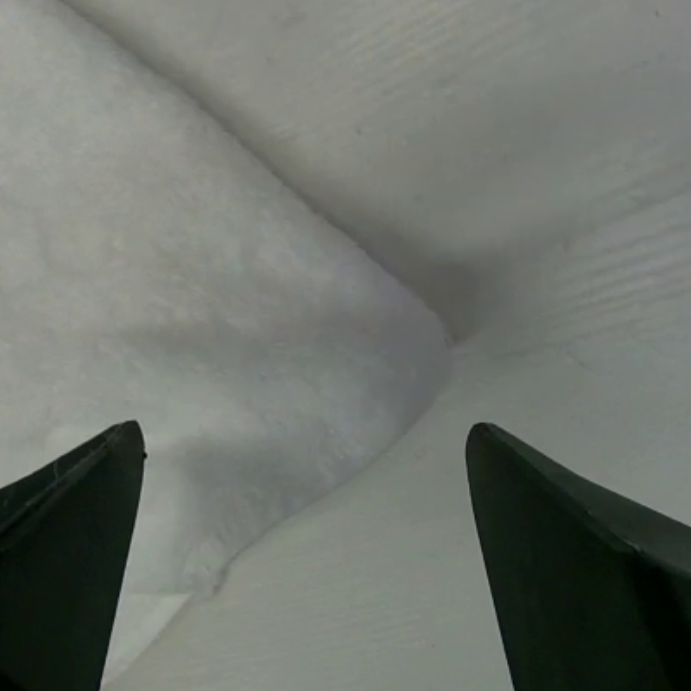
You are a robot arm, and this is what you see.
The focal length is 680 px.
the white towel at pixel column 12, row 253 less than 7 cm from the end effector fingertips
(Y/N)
N
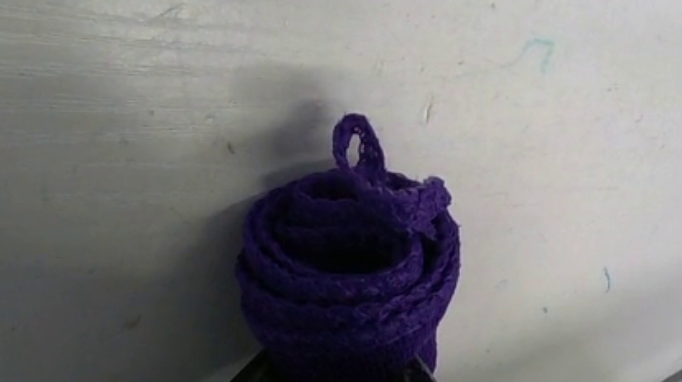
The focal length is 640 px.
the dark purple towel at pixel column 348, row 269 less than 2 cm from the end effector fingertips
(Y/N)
N
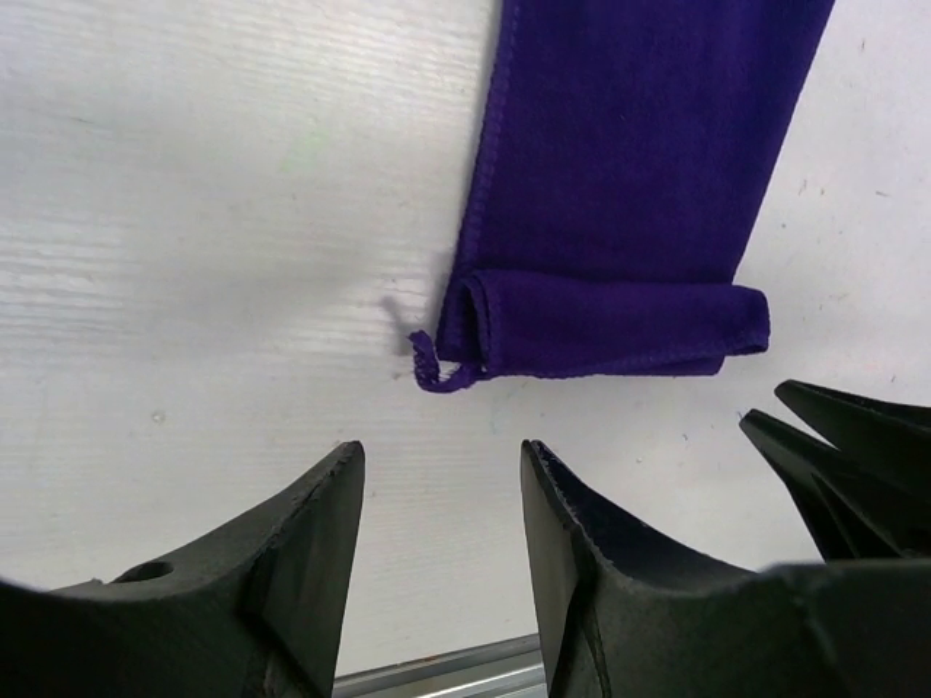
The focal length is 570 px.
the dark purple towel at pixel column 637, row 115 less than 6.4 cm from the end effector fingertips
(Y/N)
N
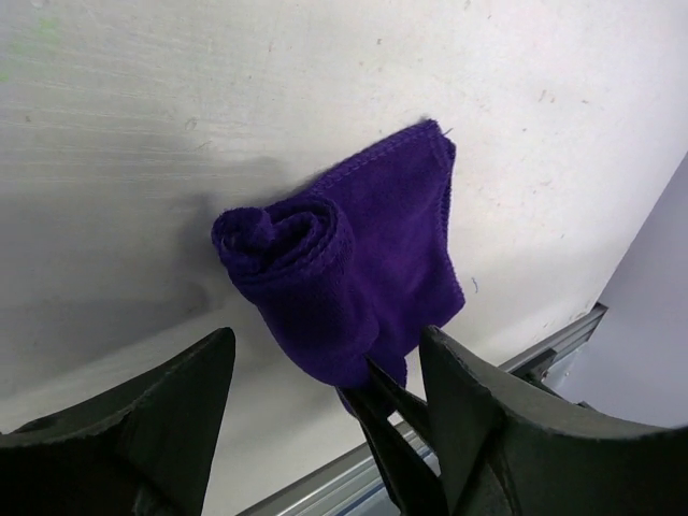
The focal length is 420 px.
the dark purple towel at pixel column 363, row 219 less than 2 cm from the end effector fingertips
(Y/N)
N
